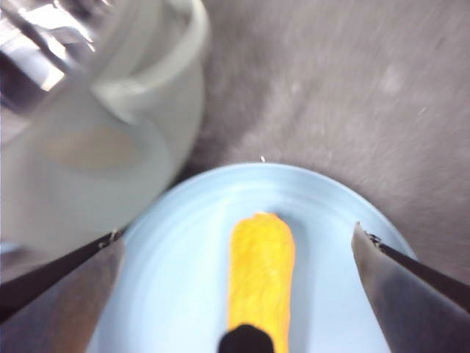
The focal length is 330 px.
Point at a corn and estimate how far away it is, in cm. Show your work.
Location: (261, 273)
Edges: (259, 329), (264, 213)
Apparent size = sqrt((264 - 259)^2 + (329 - 213)^2) = 116 px
Physical size: about 6.7 cm
Depth = focal length * physical size / apparent size = 330 * 6.7 / 116 = 19.1 cm
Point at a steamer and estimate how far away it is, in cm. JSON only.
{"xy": [111, 147], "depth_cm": 17.6}
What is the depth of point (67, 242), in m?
0.208
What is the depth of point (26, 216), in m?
0.172
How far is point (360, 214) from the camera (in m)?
0.219
